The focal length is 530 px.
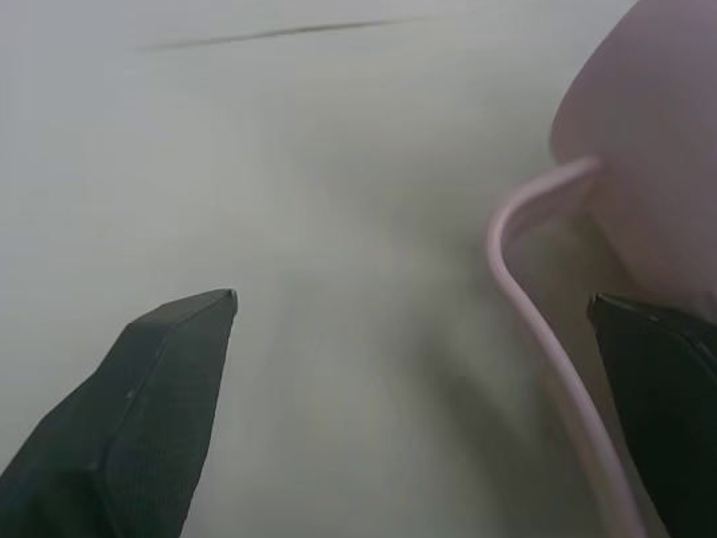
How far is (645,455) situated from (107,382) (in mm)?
74

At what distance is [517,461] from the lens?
0.329ft

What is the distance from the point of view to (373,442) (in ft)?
0.347

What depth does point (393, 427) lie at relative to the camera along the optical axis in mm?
107

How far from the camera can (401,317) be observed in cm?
11.6

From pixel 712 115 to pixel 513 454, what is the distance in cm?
6.8

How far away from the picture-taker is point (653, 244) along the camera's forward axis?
82 mm

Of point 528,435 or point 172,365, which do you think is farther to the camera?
point 528,435

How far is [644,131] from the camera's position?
79 mm

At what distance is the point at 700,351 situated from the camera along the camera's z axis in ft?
0.216

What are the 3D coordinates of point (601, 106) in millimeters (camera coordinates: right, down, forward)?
(39, -26, 83)

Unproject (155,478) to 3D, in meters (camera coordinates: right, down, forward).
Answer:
(-0.025, 0.026, 0.066)

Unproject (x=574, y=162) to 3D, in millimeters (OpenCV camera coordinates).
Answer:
(36, -18, 87)

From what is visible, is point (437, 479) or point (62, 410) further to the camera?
point (437, 479)

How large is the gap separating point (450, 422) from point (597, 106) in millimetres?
65

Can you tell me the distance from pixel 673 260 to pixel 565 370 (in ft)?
0.082

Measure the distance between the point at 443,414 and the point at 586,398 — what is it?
3.0cm

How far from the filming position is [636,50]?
0.078 metres

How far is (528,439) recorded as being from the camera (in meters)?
0.101

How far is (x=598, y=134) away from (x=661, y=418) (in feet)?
0.148
